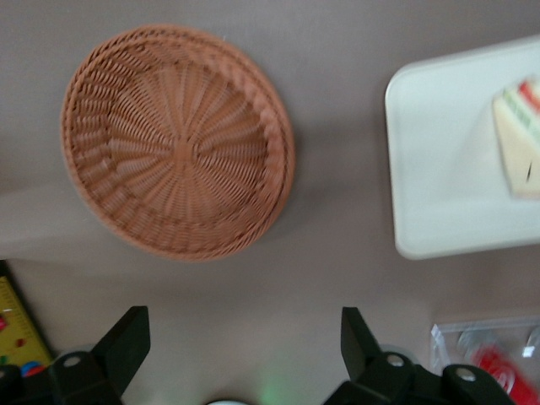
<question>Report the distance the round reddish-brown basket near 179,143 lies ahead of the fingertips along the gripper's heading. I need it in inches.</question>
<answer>About 11.7 in</answer>
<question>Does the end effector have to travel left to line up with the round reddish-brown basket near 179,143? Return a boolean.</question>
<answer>True</answer>
